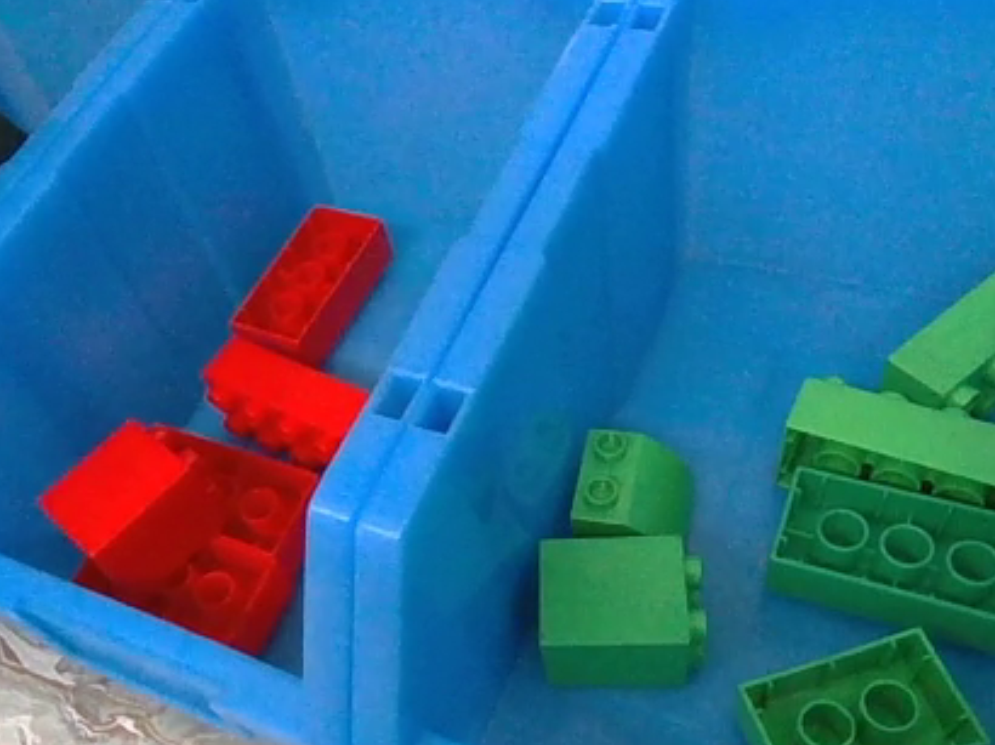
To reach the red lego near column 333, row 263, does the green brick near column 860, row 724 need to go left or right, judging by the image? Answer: Left
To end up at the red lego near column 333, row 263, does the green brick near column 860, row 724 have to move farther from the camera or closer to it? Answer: Farther
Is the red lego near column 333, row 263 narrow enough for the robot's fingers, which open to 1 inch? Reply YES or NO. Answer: NO
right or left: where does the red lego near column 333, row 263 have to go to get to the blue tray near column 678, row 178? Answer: Right
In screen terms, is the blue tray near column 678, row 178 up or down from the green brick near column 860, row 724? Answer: Up
